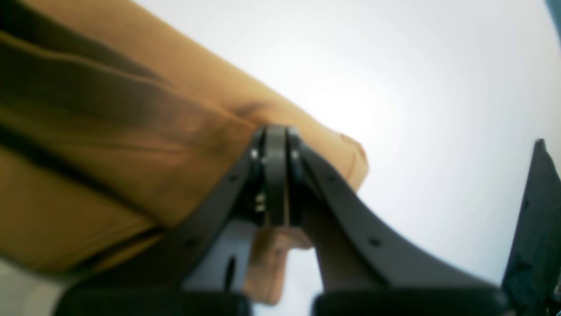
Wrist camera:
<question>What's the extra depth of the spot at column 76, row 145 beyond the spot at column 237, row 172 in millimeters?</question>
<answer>27</answer>
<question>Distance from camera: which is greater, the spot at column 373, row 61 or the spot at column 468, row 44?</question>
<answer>spot at column 468, row 44</answer>
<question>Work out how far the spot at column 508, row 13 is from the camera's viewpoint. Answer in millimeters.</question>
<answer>341</answer>
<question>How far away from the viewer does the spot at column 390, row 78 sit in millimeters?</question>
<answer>232</answer>
